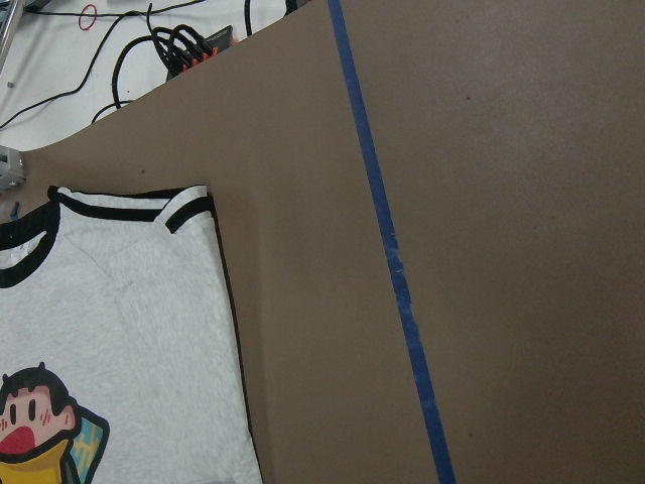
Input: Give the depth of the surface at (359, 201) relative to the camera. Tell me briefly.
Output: Measured from the camera, the surface at (359, 201) is 33.8cm away.
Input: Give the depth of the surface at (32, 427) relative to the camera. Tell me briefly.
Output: Measured from the camera, the surface at (32, 427) is 44.0cm away.
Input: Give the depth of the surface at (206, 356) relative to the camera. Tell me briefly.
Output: Measured from the camera, the surface at (206, 356) is 35.6cm away.
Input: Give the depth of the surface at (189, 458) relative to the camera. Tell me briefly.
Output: Measured from the camera, the surface at (189, 458) is 35.5cm away.
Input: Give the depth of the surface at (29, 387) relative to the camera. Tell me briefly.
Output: Measured from the camera, the surface at (29, 387) is 45.1cm away.
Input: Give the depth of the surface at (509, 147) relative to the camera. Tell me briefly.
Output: Measured from the camera, the surface at (509, 147) is 30.0cm away.
